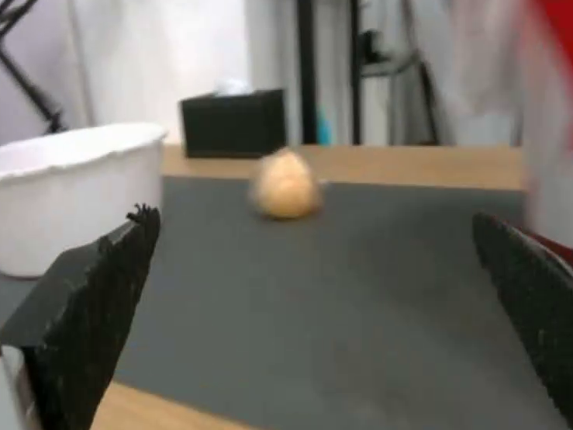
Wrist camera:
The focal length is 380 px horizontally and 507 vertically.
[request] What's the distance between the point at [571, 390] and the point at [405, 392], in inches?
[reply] Approximately 6.8 in.
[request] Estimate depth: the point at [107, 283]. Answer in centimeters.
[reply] Approximately 9.3 cm.
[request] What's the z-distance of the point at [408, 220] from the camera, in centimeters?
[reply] Approximately 45.6 cm.
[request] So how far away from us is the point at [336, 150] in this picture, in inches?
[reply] Approximately 30.8 in.
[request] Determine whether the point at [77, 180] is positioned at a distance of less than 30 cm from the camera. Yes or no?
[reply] No.
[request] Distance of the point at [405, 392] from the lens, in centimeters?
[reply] Approximately 24.6 cm.
